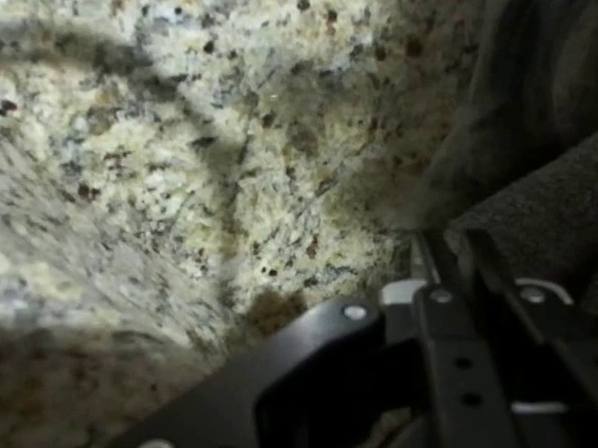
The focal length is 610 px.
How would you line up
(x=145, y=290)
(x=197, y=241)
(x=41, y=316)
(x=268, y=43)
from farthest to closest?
(x=197, y=241)
(x=268, y=43)
(x=145, y=290)
(x=41, y=316)

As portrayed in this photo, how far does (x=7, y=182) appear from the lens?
0.630 feet

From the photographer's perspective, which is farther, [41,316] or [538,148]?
[538,148]

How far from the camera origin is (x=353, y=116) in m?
0.252

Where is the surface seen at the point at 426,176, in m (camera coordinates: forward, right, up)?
(0.271, 0.058, 0.021)

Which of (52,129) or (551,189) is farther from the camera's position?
(551,189)

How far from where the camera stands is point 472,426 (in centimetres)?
8.1

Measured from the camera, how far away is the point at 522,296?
0.420ft

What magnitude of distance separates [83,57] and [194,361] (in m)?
0.120

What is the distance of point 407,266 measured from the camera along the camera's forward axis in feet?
0.939

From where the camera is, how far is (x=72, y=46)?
21.8cm

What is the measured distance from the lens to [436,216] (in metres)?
0.280

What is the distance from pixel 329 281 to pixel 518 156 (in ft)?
0.344

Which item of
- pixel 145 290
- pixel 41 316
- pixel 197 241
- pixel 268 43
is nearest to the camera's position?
pixel 41 316

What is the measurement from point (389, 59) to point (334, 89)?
1.03 inches

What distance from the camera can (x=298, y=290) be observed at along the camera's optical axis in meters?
0.276

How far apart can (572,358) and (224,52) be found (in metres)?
0.174

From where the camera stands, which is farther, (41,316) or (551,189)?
(551,189)

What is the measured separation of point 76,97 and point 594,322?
18.5 cm

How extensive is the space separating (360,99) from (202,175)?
7.1 centimetres

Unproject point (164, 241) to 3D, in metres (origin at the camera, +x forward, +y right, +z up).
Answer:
(0.252, -0.054, -0.007)

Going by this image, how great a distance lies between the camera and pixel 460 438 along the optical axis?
78 millimetres

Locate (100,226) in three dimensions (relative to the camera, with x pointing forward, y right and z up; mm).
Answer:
(226, -70, -1)
